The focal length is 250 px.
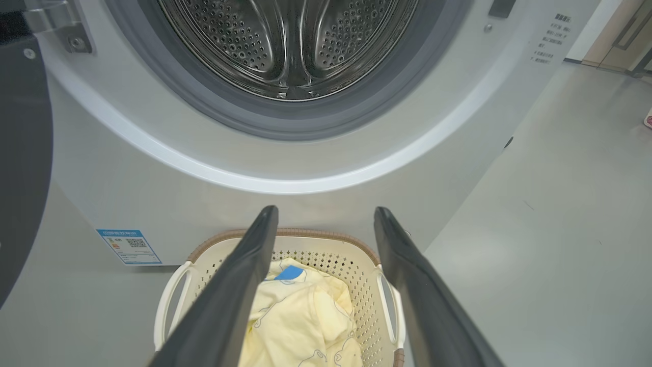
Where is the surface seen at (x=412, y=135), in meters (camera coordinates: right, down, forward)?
(0.118, -0.080, 0.337)

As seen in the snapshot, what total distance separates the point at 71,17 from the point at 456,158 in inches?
17.91

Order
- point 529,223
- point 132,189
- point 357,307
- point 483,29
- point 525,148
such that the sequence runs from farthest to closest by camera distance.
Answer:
point 525,148, point 529,223, point 357,307, point 132,189, point 483,29

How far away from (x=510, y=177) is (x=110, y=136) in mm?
1116

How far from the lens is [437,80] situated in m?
0.290

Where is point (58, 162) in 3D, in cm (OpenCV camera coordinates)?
(-33.0, -4.0, 29.2)

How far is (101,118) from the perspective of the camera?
0.263 meters

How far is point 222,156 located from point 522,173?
1076mm

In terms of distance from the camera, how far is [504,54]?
265mm

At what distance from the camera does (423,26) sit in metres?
0.254

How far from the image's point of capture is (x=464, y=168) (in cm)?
36.8

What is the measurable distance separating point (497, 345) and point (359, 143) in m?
0.481

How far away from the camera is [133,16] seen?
219 millimetres

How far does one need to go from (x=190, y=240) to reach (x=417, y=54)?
433mm

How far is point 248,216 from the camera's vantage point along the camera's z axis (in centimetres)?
39.3

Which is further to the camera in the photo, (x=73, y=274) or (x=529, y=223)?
(x=529, y=223)

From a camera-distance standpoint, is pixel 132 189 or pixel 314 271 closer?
pixel 132 189

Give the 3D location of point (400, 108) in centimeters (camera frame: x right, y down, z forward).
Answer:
(9.4, -10.9, 31.1)

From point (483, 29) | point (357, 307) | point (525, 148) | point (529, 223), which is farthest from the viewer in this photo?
point (525, 148)

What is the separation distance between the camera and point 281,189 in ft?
1.196

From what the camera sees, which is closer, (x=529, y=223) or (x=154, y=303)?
(x=154, y=303)

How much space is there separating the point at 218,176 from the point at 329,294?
0.262 metres

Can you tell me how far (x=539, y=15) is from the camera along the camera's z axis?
233mm
